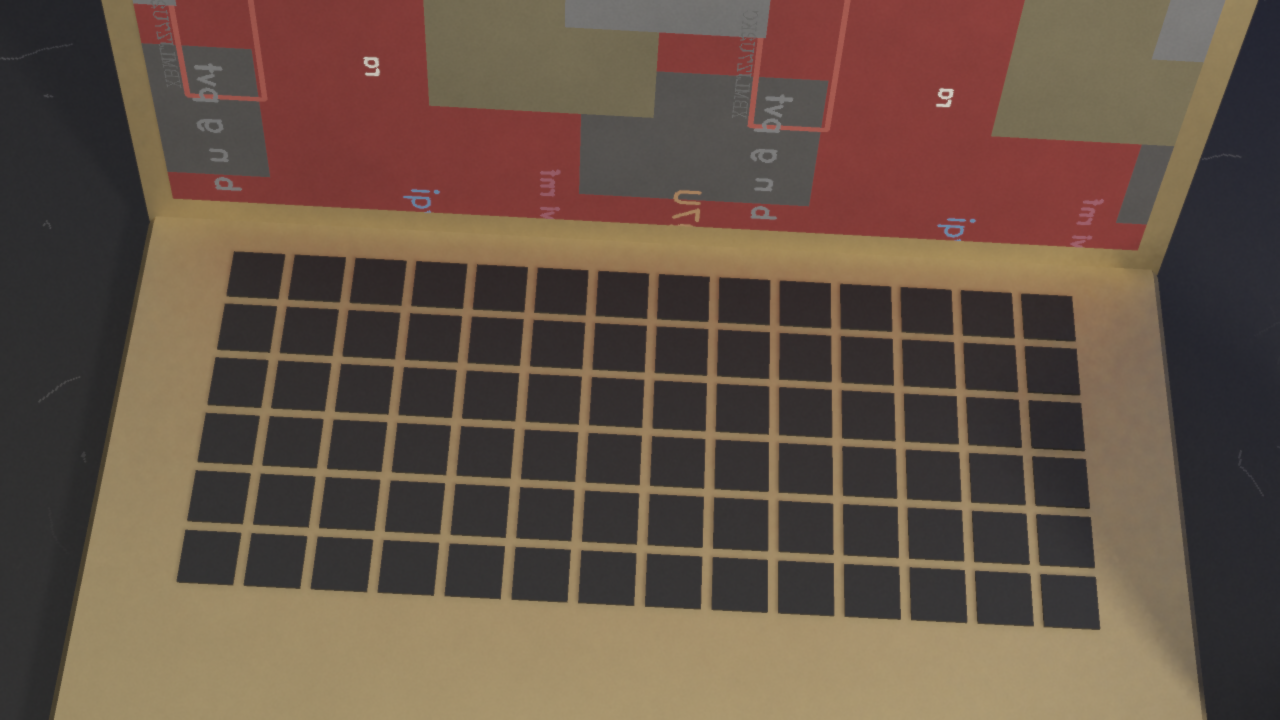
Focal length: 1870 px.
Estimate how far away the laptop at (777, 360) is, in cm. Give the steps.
Real size ~ 32.0 cm
Edge pixels: (121, 360), (1166, 360)
Apparent size = 1166 - 121 = 1045 px
Depth = focal length * real size / apparent size = 1870 * 32.0 / 1045 = 57.3 cm
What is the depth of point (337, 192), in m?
0.580
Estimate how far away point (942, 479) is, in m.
0.555
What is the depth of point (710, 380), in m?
0.569
